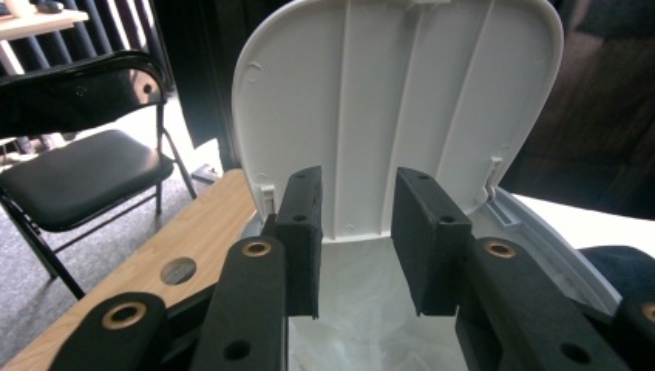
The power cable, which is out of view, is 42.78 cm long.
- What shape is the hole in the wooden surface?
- The hole is round.
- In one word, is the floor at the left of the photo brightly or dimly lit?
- Brightly
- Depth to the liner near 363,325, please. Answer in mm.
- 319 millimeters.
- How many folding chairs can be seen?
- There is one folding chair.
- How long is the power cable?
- 42.78 cm
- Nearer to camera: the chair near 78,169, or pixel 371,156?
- Pixel 371,156.
